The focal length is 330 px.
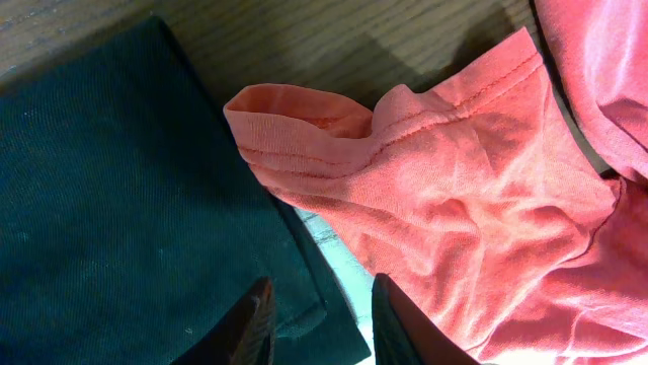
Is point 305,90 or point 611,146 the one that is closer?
point 305,90

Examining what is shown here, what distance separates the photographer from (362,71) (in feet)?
0.45

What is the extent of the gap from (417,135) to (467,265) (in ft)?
0.24

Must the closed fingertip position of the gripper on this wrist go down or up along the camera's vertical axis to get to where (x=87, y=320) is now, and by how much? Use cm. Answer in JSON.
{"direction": "down", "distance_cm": 2.5}

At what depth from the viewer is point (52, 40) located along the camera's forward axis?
10.9cm

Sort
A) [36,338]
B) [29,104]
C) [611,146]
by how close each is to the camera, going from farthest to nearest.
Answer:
[611,146], [36,338], [29,104]

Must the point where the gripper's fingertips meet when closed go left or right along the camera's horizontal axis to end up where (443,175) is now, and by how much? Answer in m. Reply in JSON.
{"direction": "right", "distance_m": 0.046}

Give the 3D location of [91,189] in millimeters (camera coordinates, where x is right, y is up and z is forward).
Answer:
(-88, -3, 125)

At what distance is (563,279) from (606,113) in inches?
3.53

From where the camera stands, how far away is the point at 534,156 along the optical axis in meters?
0.14

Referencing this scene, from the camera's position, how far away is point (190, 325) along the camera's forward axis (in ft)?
0.49

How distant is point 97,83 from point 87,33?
16 mm

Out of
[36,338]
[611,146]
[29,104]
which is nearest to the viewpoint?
[29,104]

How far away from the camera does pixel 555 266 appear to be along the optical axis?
0.580 ft

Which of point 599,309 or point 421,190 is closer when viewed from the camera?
point 421,190

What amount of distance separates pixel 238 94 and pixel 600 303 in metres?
0.21

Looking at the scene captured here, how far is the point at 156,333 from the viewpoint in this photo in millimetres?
148

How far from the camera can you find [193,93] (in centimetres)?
12.4

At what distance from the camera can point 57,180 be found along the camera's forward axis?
0.398 feet

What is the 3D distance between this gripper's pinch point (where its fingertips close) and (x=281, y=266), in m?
0.06

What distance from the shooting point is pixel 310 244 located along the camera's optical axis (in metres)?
0.16

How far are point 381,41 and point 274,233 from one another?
94 millimetres

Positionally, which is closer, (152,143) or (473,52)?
(152,143)

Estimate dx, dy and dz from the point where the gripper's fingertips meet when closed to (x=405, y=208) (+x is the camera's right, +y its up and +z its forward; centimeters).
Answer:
(3.3, 2.4, 3.3)

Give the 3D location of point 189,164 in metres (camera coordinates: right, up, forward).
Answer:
(-0.052, 0.006, 0.131)

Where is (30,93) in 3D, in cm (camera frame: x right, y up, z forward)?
(-10.0, 3.0, 11.2)
